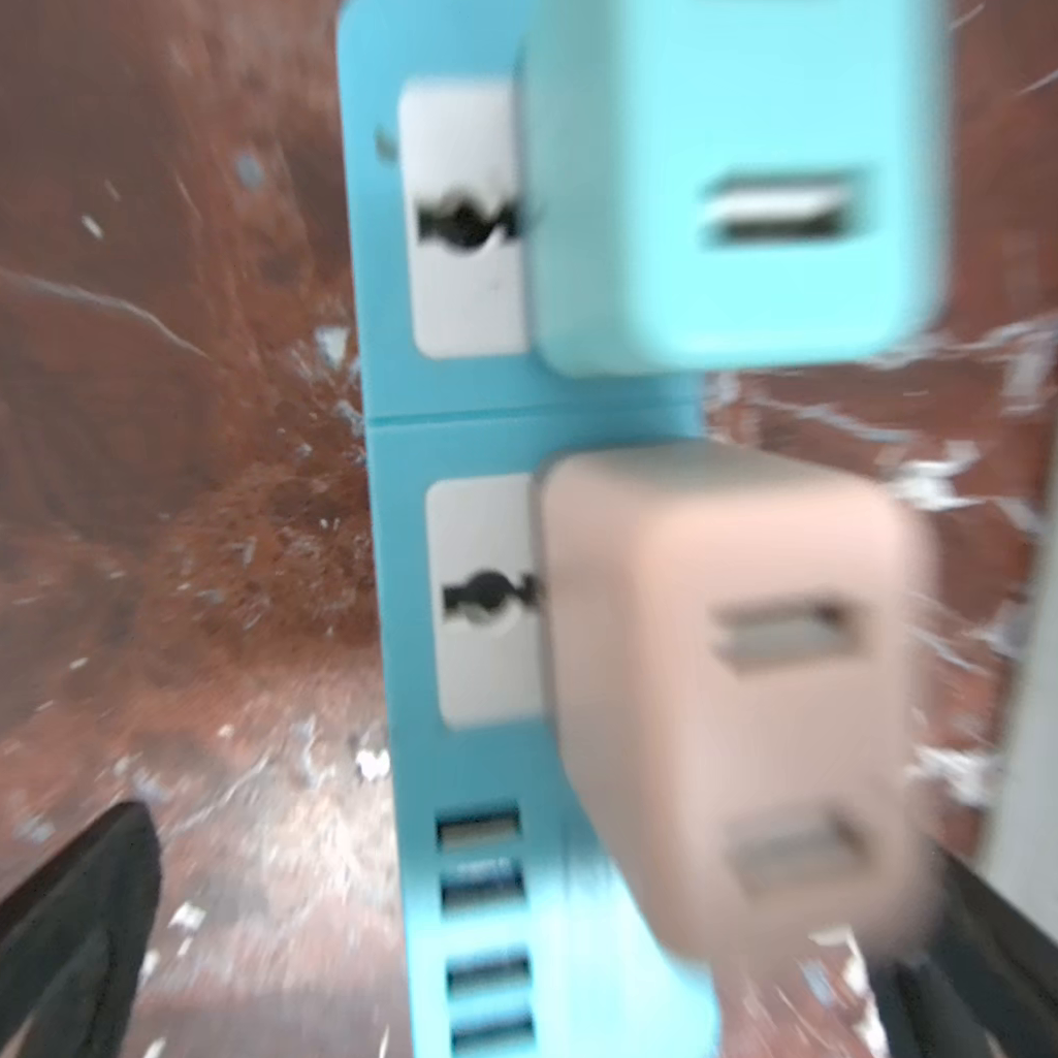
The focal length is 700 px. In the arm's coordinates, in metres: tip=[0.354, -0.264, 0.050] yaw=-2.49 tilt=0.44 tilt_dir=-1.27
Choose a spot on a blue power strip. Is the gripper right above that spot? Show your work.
Blue power strip: at (544, 982)
Where the gripper would land: (485, 802)
Error right in the image ≈ 0.010 m
Error up in the image ≈ -0.028 m
Image right, in the arm's axes = (cos(yaw), sin(yaw)) = (cos(-2.49), sin(-2.49)) = (-0.795, -0.606)
Image up, in the arm's axes = (-sin(yaw), cos(yaw)) = (0.606, -0.795)
Move = error right × image right + error up × image up = 0.010 × (-0.795, -0.606) + (-0.028) × (0.606, -0.795) = (-0.025, 0.016) m
Target = tip + move = (0.354, -0.264) + (-0.025, 0.016) = (0.329, -0.248) m
Length of the move = √((-0.025)² + 0.016²) = 0.030 m
Lined up (within 0.02 m)? 0.030 ≥ 0.02, so no
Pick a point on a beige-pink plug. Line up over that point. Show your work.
Beige-pink plug: at (737, 569)
Where the gripper would land: (485, 802)
Error right in the image ≈ 0.015 m
Error up in the image ≈ 0.043 m
Image right, in the arm's axes = (cos(yaw), sin(yaw)) = (cos(-2.49), sin(-2.49)) = (-0.795, -0.606)
Image up, in the arm's axes = (-sin(yaw), cos(yaw)) = (0.606, -0.795)
Move = error right × image right + error up × image up = 0.015 × (-0.795, -0.606) + 0.043 × (0.606, -0.795) = (0.014, -0.043) m
Target = tip + move = (0.354, -0.264) + (0.014, -0.043) = (0.368, -0.307) m
Length of the move = √(0.014² + (-0.043)²) = 0.045 m
Lined up to begin with (within 0.02 m)? 0.045 ≥ 0.02, so no
